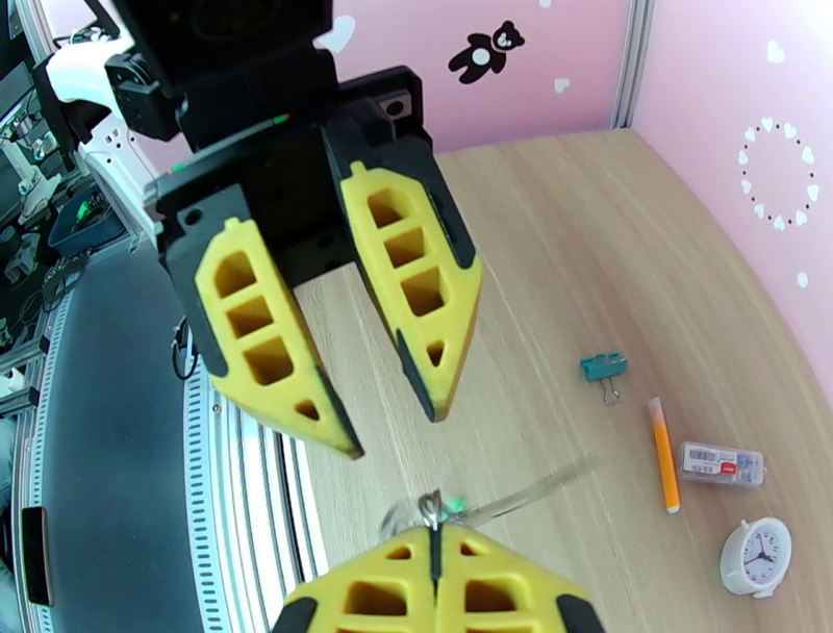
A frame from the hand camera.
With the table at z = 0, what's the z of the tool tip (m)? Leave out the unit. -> 0.344
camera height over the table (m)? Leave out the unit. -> 0.446
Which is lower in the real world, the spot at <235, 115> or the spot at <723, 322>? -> spot at <723, 322>
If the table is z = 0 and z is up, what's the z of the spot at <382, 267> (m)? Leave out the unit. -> 0.366
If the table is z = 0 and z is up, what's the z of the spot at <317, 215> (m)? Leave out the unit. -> 0.353
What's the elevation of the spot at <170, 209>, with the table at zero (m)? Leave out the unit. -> 0.378
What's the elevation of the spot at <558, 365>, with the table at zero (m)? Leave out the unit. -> 0.000
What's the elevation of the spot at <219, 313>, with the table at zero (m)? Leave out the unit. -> 0.368
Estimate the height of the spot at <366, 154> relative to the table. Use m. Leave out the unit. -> 0.379
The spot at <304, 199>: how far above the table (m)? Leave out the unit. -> 0.361
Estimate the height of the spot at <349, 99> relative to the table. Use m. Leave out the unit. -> 0.382
